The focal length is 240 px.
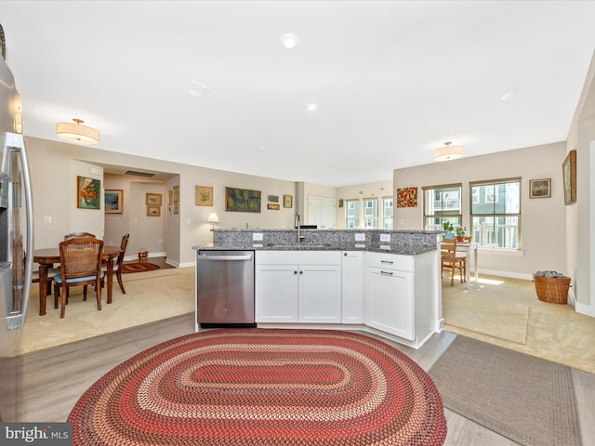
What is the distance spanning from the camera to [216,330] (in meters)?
2.51

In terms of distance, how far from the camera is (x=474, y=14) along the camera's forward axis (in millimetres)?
1705

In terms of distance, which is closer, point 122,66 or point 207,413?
point 207,413

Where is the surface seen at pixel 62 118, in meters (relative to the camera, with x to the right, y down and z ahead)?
(-3.35, -1.49, 3.48)

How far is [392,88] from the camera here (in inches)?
105

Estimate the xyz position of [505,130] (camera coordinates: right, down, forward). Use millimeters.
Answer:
(3338, -1486, 3916)

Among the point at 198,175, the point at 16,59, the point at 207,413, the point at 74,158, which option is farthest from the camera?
the point at 198,175

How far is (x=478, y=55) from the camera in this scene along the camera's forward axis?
213cm

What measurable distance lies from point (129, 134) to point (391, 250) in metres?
4.50

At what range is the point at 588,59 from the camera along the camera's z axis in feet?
7.18

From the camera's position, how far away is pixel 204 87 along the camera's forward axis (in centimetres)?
268

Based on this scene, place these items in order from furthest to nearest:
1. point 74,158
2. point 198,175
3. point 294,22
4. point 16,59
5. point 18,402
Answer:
point 198,175 > point 74,158 > point 16,59 > point 294,22 > point 18,402

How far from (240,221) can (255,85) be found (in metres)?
5.14

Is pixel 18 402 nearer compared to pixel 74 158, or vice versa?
pixel 18 402

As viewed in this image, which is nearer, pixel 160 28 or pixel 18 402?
pixel 18 402

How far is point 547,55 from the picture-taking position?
2.14m

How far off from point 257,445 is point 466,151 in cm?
606

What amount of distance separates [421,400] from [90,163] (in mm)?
6660

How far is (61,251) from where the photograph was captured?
2.80 meters

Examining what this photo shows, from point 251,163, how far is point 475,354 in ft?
18.1

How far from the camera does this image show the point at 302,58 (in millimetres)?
2180

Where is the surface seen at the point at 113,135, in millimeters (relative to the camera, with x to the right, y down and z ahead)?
(-3125, -1495, 4148)

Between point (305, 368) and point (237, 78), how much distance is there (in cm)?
274
